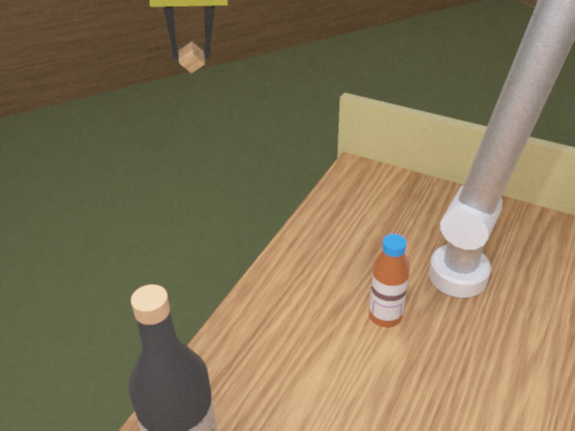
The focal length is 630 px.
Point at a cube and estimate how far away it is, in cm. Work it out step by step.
Pixel: (191, 57)
Edge pixels: (183, 46), (198, 68)
Size in pixels = √((198 − 183)² + (68 − 46)²) = 27 px
Physical size ≈ 3.8 cm
Depth = focal length × physical size / size in pixels = 630 × 3.8 / 27 = 88.7 cm
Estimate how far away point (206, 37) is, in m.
0.917
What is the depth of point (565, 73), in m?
3.077
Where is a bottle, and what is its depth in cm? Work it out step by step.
Pixel: (167, 372)
Edge pixels: (134, 365), (198, 355)
Size in pixels = √((198 − 134)² + (365 − 355)²) = 65 px
Physical size ≈ 6.0 cm
Depth = focal length × physical size / size in pixels = 630 × 6.0 / 65 = 58.2 cm
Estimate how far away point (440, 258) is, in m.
0.934
